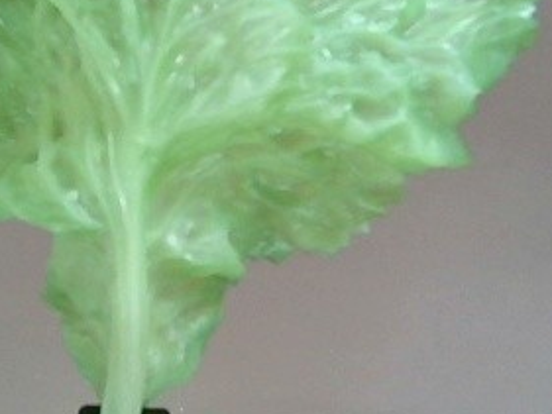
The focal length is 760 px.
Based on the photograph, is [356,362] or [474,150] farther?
[356,362]

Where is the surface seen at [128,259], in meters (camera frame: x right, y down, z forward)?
(-0.028, 0.010, 0.142)

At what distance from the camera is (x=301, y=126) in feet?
0.44

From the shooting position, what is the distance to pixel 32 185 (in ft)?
0.47

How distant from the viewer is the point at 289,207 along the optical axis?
14.6cm

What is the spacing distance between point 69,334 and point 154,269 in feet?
0.09

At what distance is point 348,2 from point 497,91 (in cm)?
22.3

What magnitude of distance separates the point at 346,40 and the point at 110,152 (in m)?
0.05

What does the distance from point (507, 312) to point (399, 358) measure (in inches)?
2.53

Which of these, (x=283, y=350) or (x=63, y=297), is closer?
(x=63, y=297)

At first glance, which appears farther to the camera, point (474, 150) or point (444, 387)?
point (444, 387)

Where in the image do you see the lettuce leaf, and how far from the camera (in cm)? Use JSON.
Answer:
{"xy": [222, 38], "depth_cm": 12.7}

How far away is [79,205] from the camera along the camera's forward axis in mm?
143

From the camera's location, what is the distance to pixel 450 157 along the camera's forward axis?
14.2 cm

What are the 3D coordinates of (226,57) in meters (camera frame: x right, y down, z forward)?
(-0.008, -0.025, 0.128)

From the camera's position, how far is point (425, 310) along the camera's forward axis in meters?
0.42

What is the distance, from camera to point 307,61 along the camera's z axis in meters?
0.13

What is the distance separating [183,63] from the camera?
12.8 cm
